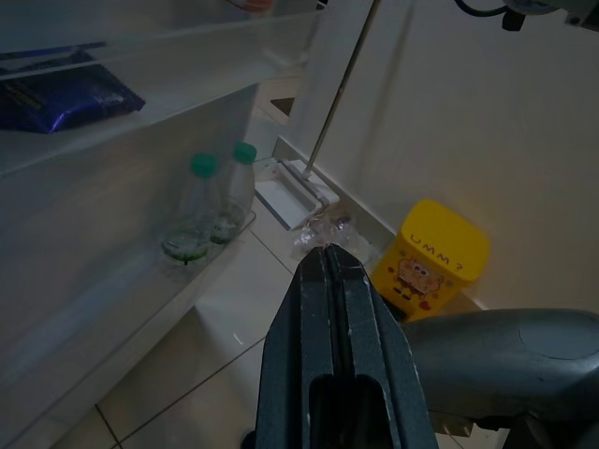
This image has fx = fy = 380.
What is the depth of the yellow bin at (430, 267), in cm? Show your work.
Actual size ≈ 19.1 cm
Edges: (390, 243), (465, 289)
Size in pixels = √((465 - 390)² + (289 - 243)²) = 88 px
Depth = focal length · actual size / size in pixels = 380 · 19.1 / 88 = 82.5 cm
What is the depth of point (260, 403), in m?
0.063
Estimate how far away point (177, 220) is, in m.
0.437
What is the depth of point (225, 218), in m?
0.466
